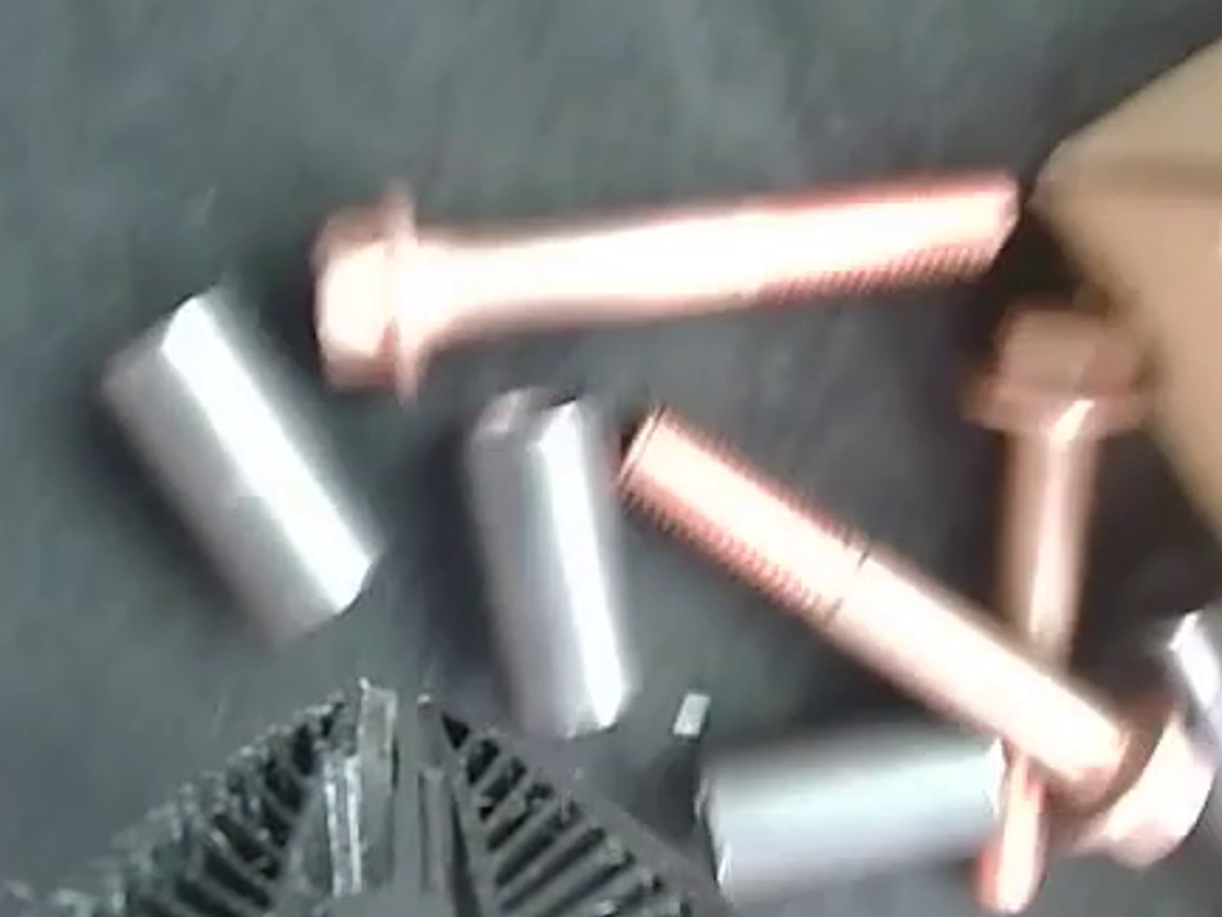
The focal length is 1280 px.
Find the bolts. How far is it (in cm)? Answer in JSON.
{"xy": [661, 260], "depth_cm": 14.1}
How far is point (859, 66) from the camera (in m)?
0.150
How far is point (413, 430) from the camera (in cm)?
16.1
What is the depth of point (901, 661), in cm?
15.3
